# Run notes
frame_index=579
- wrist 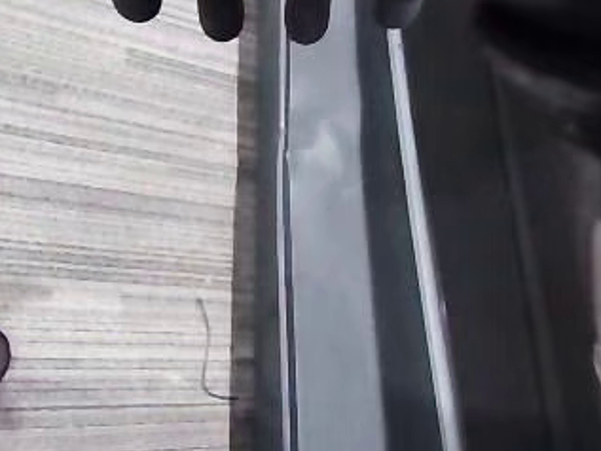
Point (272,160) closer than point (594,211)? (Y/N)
N
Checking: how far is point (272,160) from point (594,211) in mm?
517 millimetres
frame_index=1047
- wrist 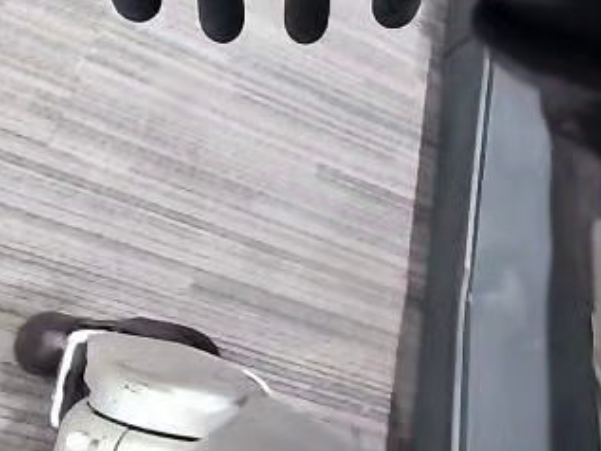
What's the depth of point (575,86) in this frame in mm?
63 millimetres
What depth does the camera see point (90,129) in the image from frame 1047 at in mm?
603 millimetres
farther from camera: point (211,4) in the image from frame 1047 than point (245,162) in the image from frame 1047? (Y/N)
N
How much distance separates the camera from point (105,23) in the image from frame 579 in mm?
634 millimetres
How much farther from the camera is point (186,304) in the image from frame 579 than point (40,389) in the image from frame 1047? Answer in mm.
92 millimetres
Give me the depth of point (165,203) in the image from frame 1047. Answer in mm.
616 millimetres
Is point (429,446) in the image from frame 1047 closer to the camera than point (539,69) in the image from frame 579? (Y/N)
N
